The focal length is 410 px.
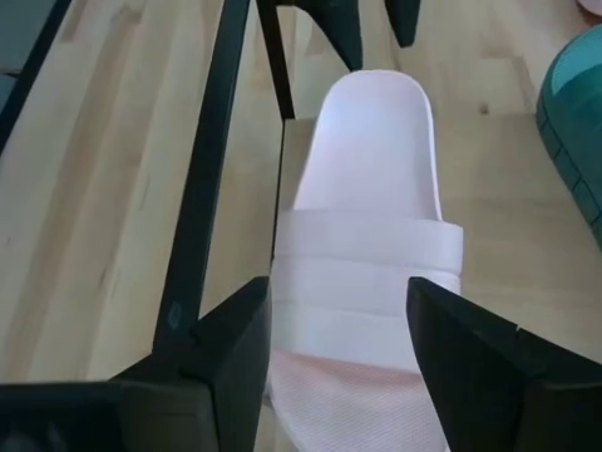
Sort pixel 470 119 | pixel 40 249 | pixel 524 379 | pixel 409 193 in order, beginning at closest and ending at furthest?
pixel 524 379 → pixel 409 193 → pixel 470 119 → pixel 40 249

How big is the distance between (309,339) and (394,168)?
11.3 centimetres

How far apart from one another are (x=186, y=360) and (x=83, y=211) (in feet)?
1.09

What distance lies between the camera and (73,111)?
0.41 metres

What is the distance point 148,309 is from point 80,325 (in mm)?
53

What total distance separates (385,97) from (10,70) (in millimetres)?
415

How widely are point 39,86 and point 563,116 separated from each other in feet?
1.56

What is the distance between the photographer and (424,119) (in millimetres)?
254

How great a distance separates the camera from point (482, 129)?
0.28 m

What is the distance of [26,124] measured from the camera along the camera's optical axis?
402 millimetres

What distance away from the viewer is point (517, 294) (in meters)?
0.23

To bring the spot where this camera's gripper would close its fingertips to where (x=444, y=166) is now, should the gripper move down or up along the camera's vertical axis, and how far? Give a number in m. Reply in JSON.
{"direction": "up", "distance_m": 0.057}

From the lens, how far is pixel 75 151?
0.38 metres

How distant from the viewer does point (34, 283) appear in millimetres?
328

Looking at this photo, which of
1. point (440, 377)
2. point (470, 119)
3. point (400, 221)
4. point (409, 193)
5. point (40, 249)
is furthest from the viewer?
point (40, 249)

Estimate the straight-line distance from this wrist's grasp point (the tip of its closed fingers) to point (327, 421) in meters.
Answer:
0.12

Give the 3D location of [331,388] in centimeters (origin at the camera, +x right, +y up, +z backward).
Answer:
(1.6, -8.3, -20.9)

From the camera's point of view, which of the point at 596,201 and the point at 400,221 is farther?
the point at 596,201

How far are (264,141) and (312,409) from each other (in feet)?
0.76

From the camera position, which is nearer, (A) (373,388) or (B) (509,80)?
(A) (373,388)

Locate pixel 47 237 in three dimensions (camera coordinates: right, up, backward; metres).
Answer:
(-0.211, -0.010, -0.343)

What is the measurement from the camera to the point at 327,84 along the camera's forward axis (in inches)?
15.26

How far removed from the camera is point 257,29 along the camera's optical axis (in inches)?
17.08

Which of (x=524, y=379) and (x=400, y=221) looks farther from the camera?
(x=400, y=221)

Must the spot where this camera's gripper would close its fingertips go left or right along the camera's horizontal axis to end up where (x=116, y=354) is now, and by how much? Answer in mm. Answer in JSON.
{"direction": "left", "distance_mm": 146}

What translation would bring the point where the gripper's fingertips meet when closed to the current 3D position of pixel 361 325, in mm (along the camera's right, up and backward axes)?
(15, -28, -78)

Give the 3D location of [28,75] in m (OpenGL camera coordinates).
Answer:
(-0.289, 0.159, -0.435)
